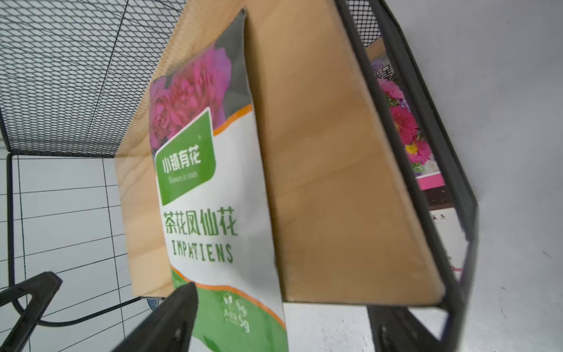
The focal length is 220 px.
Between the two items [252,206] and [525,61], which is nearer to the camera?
[252,206]

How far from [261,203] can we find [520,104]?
7.67 inches

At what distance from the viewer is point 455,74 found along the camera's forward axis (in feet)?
0.574

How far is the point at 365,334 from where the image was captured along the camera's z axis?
23.8 centimetres

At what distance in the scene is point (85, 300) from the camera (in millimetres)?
580

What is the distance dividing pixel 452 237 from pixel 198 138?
205 millimetres

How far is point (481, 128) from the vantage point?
166mm

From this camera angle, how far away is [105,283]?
0.617 m

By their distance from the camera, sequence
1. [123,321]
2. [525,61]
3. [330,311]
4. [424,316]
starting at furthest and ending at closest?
[123,321]
[330,311]
[424,316]
[525,61]

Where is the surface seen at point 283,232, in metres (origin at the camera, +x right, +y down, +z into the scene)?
(0.001, 0.020, 0.084)

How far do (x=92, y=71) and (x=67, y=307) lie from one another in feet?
1.753

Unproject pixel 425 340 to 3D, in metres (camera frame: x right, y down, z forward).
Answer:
(0.041, 0.044, 0.064)

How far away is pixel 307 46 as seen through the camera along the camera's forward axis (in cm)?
7.2

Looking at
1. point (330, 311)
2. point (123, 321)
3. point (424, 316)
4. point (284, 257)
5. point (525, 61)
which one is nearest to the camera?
point (284, 257)

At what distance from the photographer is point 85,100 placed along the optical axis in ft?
1.598

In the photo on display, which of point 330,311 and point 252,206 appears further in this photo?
point 330,311

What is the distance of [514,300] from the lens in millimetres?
160

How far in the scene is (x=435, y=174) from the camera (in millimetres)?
173

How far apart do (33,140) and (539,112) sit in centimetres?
90.3

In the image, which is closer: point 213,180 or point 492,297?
point 213,180

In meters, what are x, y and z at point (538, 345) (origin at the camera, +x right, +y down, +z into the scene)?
(0.178, 0.109, 0.153)

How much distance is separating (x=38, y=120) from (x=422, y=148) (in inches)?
29.48

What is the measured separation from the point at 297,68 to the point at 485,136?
0.174 metres
